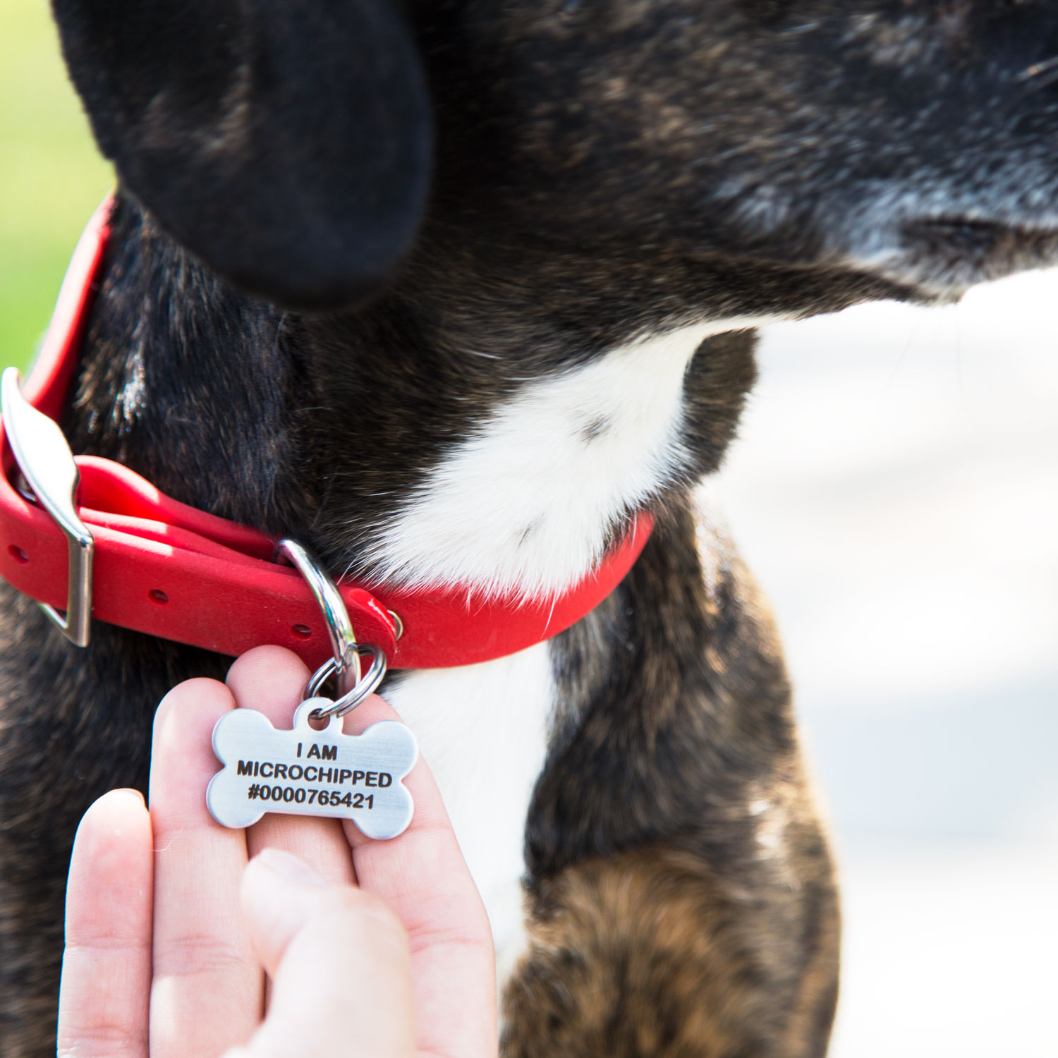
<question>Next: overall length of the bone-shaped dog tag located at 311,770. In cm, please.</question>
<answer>3.5</answer>
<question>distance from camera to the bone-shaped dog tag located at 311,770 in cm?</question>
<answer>40.2</answer>
